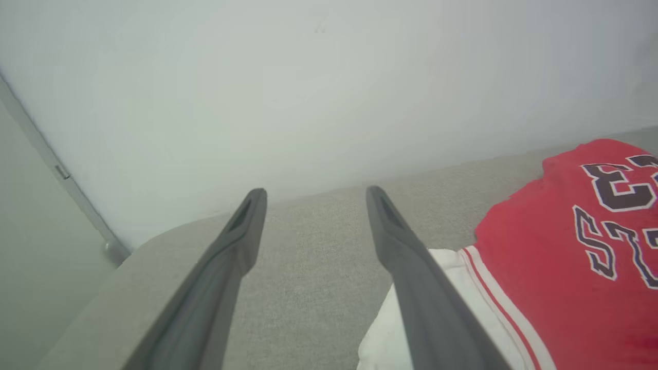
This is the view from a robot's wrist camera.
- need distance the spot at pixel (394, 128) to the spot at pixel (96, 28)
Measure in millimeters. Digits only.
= 641
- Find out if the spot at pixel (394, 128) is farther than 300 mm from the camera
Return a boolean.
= true
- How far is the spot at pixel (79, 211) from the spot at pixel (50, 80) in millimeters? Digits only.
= 315
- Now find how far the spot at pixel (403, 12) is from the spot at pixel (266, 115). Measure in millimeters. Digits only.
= 348
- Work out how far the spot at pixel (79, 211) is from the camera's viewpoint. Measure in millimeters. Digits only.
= 607
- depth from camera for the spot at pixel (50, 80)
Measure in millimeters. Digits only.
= 493
